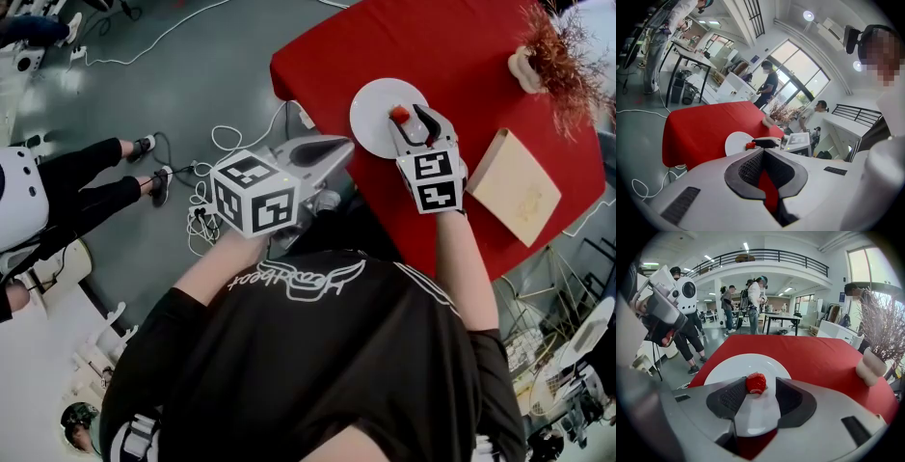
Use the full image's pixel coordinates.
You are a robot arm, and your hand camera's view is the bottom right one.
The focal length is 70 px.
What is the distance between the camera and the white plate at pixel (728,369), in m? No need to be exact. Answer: 0.13 metres.
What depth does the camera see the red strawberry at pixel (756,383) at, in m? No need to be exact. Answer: 0.10 metres.
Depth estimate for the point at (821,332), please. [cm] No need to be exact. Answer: 137 centimetres.
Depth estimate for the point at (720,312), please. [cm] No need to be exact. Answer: 280 centimetres.
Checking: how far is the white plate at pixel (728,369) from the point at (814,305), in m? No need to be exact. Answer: 4.87 metres.
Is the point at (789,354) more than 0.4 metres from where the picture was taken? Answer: No.
